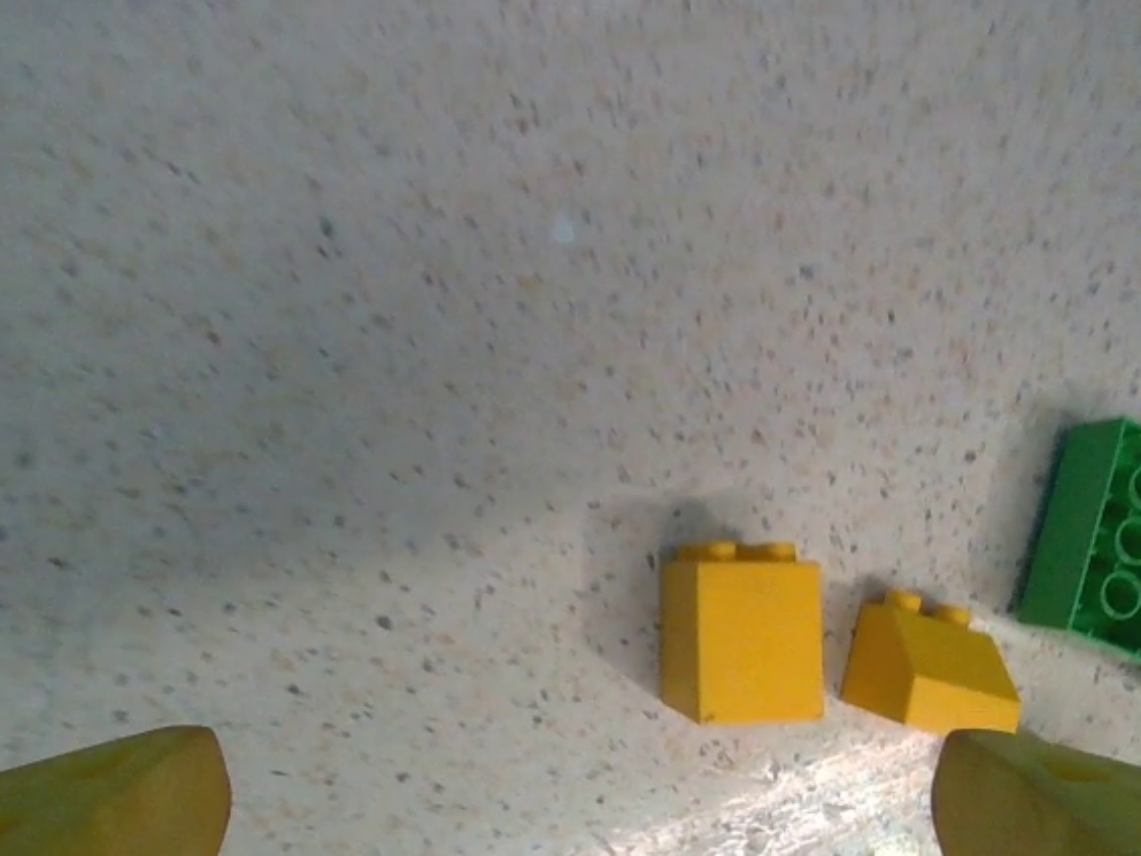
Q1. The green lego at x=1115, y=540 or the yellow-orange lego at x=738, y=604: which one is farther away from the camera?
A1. The green lego, it's more distant.

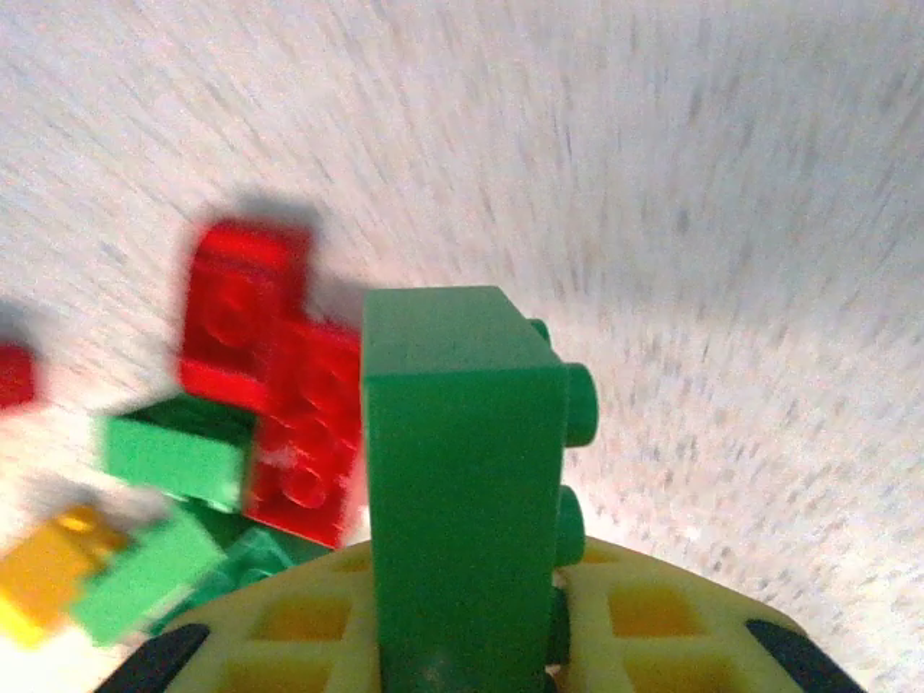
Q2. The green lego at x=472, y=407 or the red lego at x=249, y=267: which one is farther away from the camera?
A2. The red lego, it's more distant.

